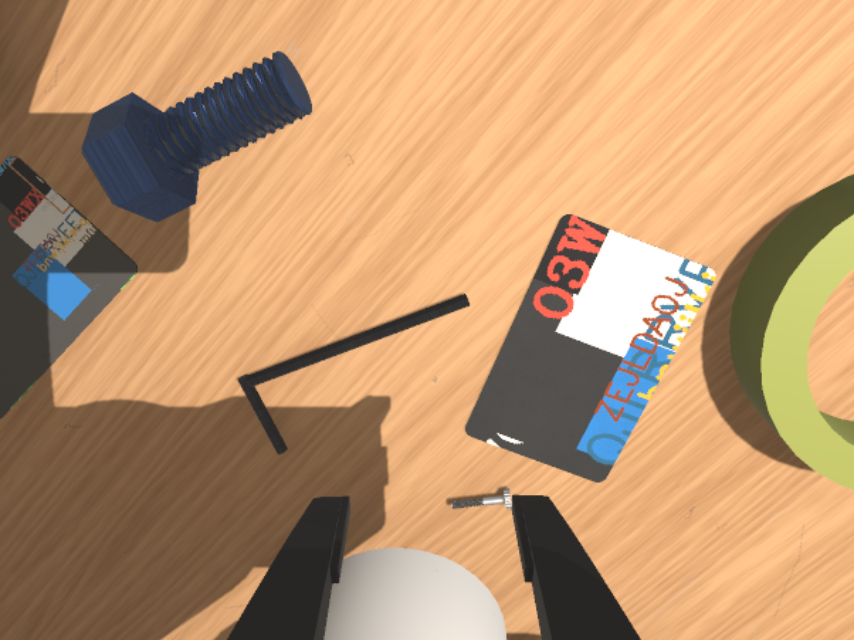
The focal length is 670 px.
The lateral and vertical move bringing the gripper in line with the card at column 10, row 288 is 14.4cm left and 1.1cm up.
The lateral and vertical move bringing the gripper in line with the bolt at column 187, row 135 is 6.8cm left and 6.7cm up.
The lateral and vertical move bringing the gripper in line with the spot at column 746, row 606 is 12.1cm right and 11.0cm down.
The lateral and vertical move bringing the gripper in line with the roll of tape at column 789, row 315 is 10.4cm right and 1.7cm up.
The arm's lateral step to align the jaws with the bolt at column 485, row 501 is 2.1cm right.
